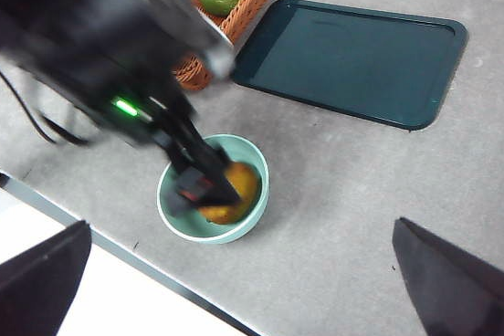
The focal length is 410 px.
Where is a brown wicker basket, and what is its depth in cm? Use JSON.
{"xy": [244, 5], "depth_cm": 54.9}
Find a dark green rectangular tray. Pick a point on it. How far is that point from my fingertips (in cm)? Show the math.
Where the fingertips would meet: pixel (245, 231), depth: about 12.3 cm
Dark green rectangular tray: pixel (353, 61), depth: about 51.6 cm
Ahead = object depth - fingertip depth = 51.6 - 12.3 = 39.3 cm
Right of the fingertips: about 13.9 cm
Down from the fingertips: about -11.9 cm
Total distance = sqrt(ahead^2 + right^2 + down^2) = sqrt(39.3^2 + 13.9^2 + (-11.9)^2) = 43.4 cm
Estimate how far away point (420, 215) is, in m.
0.397
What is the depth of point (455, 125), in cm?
43.6
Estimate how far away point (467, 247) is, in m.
0.370
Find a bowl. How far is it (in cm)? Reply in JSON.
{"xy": [198, 227], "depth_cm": 42.9}
